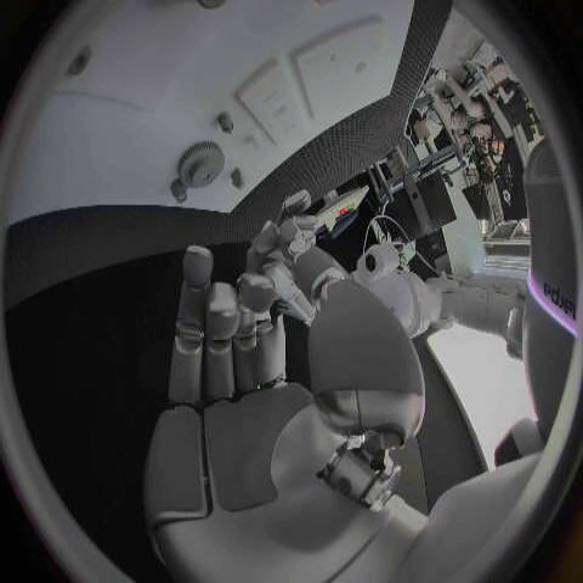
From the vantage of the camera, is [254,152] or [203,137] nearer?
[203,137]

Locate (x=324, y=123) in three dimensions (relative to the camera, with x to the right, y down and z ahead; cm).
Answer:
(6.2, -22.3, 21.3)

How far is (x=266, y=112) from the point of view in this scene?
146 mm

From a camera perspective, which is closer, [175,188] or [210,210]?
[175,188]

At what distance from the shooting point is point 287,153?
25.5cm

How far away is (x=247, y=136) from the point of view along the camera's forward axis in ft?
0.57

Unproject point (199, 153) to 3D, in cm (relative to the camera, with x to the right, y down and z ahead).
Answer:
(-9.8, -12.3, 14.2)

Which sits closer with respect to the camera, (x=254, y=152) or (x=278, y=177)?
(x=254, y=152)

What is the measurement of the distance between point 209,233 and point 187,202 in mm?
157

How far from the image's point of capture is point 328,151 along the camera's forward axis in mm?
312

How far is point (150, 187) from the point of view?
0.14m

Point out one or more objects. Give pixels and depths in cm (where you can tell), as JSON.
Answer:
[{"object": "board", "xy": [122, 122]}, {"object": "grey gear", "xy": [201, 162], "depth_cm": 15.1}]

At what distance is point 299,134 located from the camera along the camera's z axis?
216mm

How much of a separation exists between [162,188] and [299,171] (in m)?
0.29

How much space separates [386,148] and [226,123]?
1.809ft

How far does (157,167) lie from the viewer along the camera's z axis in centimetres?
12.6

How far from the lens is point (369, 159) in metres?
0.46

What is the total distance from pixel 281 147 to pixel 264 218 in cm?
27.5
